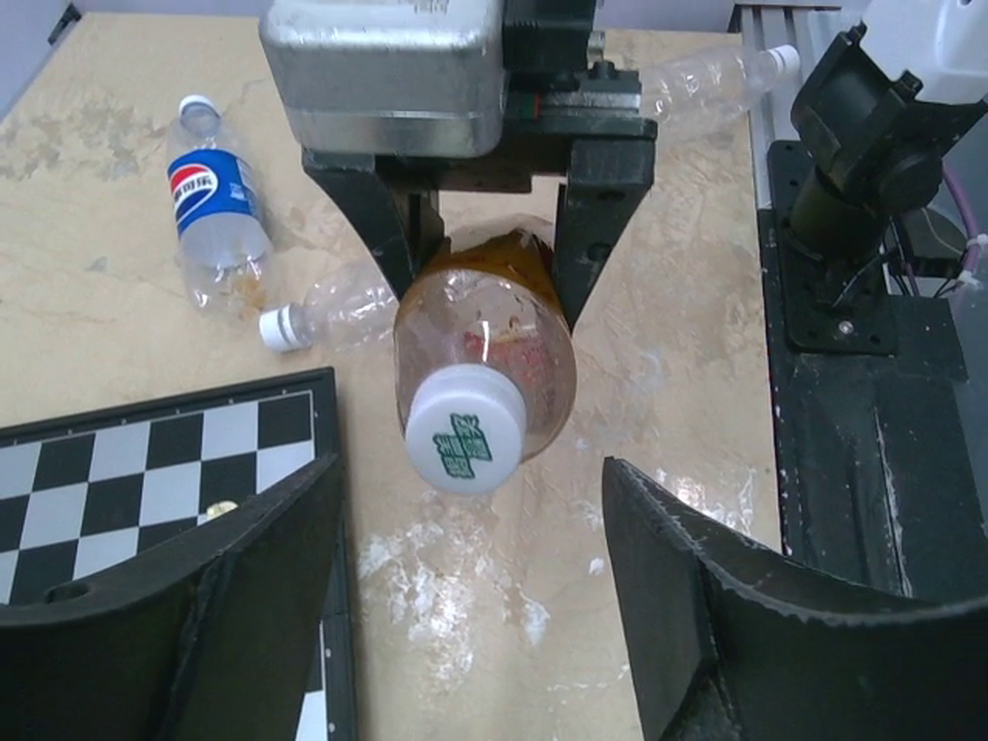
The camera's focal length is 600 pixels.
Input: will need to grip the white cap @ (x=465, y=431), how wide is it
Output: 2.8 cm
Input: Give me the width of the bottle @ (x=224, y=246), please.
Output: 5.8 cm
Input: For this image, determine the depth of the bottle @ (x=224, y=246).
Output: 42.7 cm
Input: How much distance separates the camera from the chessboard @ (x=101, y=485)?
Output: 37.0 cm
Input: Based on this photo, what's the distance between the bottle @ (x=224, y=246) and the chessboard @ (x=101, y=485)?
Output: 17.8 cm
